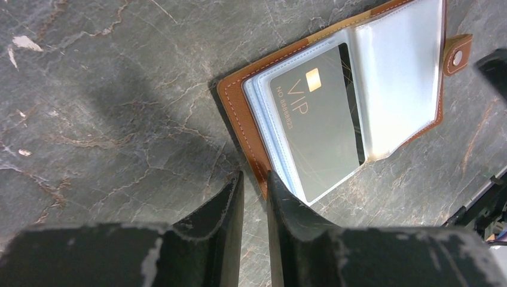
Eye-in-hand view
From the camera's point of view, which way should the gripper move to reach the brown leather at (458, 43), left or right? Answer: right
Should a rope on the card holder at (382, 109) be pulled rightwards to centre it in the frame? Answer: no
